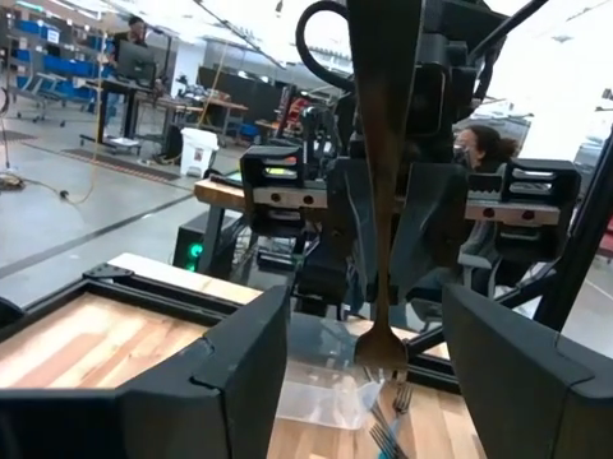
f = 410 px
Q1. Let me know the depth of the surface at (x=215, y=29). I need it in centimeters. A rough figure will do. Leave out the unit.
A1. 519

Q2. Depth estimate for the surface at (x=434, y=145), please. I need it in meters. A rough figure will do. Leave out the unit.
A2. 0.24

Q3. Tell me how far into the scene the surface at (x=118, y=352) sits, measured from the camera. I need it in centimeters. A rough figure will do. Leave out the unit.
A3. 57

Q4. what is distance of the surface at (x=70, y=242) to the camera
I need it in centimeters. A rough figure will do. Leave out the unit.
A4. 295

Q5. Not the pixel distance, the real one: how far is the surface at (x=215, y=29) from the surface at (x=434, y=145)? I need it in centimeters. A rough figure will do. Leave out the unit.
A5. 564

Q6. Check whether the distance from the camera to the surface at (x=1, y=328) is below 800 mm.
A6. Yep

